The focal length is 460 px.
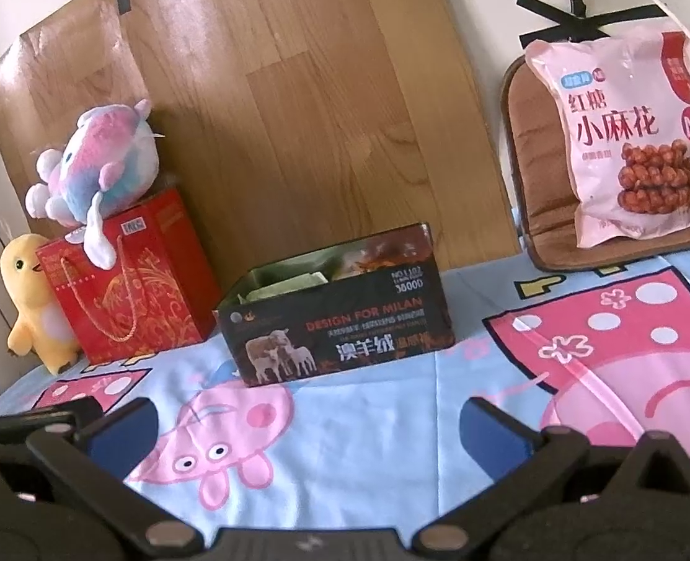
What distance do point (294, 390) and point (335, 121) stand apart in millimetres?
319

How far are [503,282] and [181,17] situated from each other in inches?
19.69

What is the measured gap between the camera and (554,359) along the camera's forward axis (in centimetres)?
31.4

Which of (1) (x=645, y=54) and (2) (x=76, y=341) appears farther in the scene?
(2) (x=76, y=341)

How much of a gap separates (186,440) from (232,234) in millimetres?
322

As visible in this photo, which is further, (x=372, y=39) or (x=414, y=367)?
(x=372, y=39)

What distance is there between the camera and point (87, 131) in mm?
469

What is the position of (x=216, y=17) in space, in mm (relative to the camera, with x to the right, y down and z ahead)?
(-152, -328, 490)

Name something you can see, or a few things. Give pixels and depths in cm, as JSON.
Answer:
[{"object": "brown seat cushion", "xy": [535, 141], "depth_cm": 49.7}]

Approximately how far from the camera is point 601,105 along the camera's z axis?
0.39 metres

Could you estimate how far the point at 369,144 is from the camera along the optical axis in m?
0.54

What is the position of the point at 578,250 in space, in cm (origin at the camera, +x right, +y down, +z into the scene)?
(25.5, -3.3, 45.9)

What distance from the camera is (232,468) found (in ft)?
1.02

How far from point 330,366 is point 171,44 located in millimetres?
450

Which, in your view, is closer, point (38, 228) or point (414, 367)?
point (414, 367)

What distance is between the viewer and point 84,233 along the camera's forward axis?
0.51 m

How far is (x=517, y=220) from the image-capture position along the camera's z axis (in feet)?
1.82

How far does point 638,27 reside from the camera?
1.256 feet
